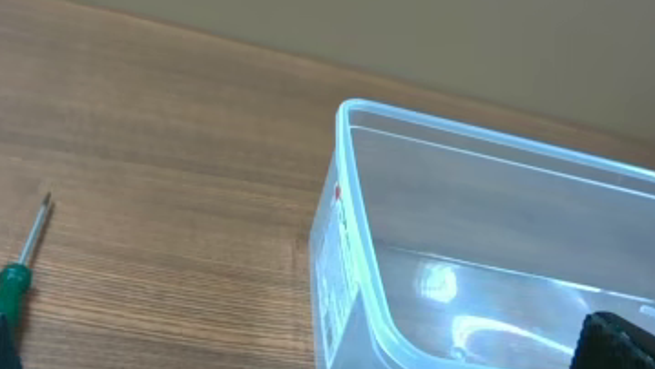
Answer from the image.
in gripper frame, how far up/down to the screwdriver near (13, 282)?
down by 112 mm
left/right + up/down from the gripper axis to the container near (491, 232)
right by 124 mm, then down by 156 mm
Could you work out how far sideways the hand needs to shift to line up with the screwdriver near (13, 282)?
left by 133 mm
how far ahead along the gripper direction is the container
roughly 246 mm
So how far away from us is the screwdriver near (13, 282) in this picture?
roughly 276 mm
